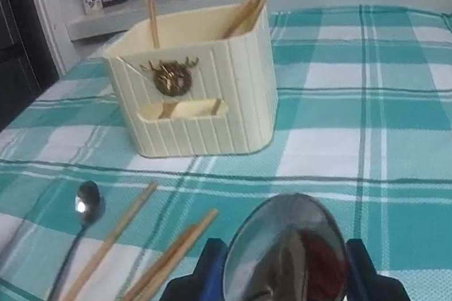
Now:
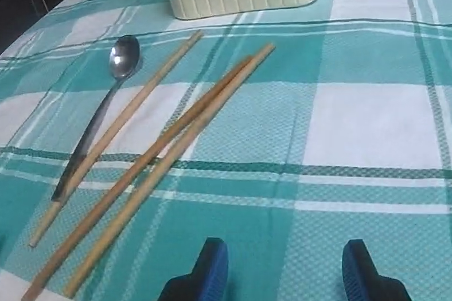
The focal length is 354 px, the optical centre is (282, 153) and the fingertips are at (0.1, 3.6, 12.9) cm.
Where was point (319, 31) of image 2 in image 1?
[263, 192]
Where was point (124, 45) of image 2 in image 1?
[86, 192]
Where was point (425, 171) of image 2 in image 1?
out of view
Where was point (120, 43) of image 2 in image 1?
[82, 189]
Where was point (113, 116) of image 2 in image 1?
[77, 270]
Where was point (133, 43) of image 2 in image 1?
[94, 190]
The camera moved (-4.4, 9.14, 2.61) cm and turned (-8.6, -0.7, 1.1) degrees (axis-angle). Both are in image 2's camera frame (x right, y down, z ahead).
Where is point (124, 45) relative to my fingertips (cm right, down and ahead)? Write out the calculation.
Match in image 1: (86, 192)
Lens distortion: too large to triangulate
Estimated depth ≈ 28.0 cm
Right of the camera ≈ -14.0 cm
Down from the camera ≈ -9.6 cm
Offset = (right, down, depth) - fingertips = (-14.0, -9.6, 28.0) - (0.1, 3.6, 12.9) = (-14.1, -13.2, 15.1) cm
If I closed now, would that point be between the fingertips? no
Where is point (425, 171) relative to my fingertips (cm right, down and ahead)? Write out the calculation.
Match in image 1: out of view, so can't triangulate
Estimated depth ≈ 17.3 cm
Right of the camera ≈ 7.4 cm
Down from the camera ≈ 0.9 cm
Offset = (right, down, depth) - fingertips = (7.4, 0.9, 17.3) - (0.1, 3.6, 12.9) = (7.3, -2.7, 4.4) cm
If I closed now, would that point be between the fingertips? no
